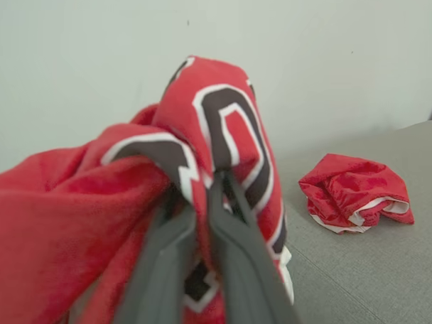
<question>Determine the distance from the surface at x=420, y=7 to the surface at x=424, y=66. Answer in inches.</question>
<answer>12.2</answer>
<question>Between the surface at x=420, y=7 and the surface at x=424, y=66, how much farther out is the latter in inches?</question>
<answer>9.5</answer>
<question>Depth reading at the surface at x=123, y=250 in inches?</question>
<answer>3.5</answer>
